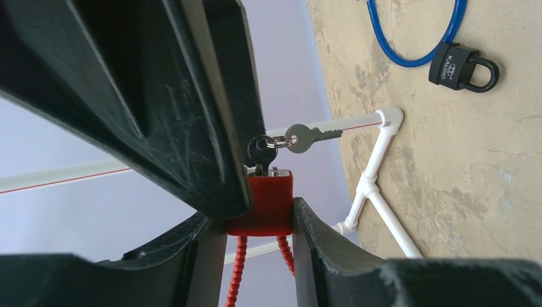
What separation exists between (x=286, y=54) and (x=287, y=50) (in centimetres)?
1.3

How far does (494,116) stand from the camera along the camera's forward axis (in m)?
0.347

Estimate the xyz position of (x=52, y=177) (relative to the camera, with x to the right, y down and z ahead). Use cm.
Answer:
(-31.1, 3.0, 37.9)

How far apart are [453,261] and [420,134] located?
50.2 centimetres

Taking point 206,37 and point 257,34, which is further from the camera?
point 257,34

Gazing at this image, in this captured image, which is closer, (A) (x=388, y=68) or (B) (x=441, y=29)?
(B) (x=441, y=29)

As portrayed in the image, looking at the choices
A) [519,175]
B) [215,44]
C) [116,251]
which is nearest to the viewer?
[215,44]

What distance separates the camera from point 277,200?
0.129 m

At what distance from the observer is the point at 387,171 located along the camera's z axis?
58.8 centimetres

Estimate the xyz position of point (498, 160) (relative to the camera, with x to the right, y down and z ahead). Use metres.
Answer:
(0.289, 0.006, 0.352)

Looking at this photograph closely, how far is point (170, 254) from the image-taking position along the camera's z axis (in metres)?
0.071

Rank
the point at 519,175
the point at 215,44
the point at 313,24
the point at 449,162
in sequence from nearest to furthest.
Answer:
1. the point at 215,44
2. the point at 519,175
3. the point at 449,162
4. the point at 313,24

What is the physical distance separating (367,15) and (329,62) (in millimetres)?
206

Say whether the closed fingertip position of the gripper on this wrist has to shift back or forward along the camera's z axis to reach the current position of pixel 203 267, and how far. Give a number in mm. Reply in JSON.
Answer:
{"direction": "back", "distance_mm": 61}

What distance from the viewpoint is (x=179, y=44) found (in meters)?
0.064

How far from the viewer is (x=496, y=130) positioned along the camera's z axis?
347 mm

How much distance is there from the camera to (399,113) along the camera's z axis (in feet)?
1.635

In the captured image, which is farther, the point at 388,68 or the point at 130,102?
the point at 388,68

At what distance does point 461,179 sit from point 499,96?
13.2 centimetres

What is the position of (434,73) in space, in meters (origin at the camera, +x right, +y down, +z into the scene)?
(0.229, -0.118, 0.390)

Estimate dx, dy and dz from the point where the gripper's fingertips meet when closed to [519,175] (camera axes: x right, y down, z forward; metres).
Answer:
(0.305, 0.000, 0.181)

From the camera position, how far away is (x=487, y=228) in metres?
0.382

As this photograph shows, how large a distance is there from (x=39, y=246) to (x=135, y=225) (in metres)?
0.215

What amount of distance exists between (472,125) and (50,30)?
1.486 feet

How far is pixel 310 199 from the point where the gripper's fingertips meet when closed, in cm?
66.1

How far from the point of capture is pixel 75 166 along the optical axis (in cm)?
39.0

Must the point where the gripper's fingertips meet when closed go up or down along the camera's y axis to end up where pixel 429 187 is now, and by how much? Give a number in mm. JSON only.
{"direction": "down", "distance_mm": 31}
